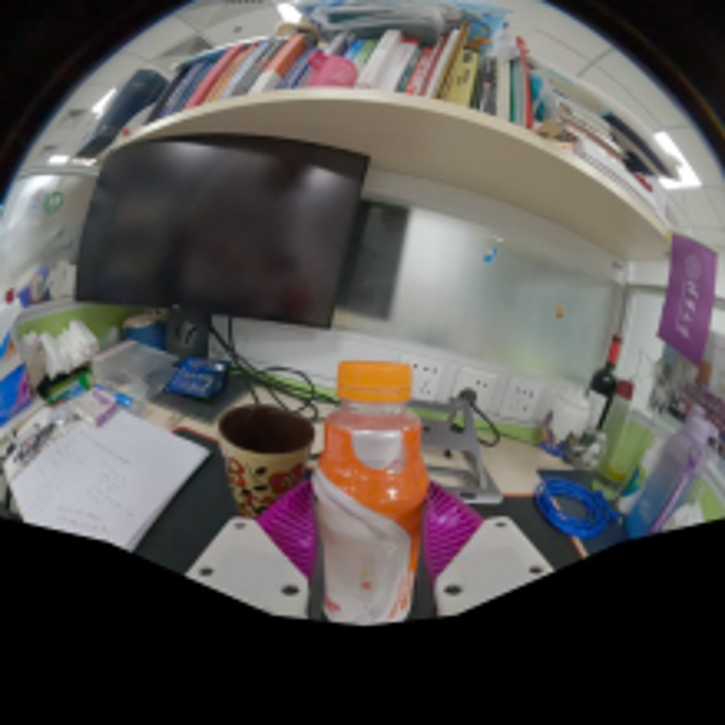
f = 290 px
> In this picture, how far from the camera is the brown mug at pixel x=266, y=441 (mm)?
297 millimeters
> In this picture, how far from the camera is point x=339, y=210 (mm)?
430 millimeters
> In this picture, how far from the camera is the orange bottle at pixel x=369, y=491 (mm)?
103 millimeters
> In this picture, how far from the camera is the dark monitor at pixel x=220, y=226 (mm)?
394 millimeters
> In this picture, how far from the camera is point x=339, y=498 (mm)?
105 millimeters
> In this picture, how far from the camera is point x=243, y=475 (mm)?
216 millimeters
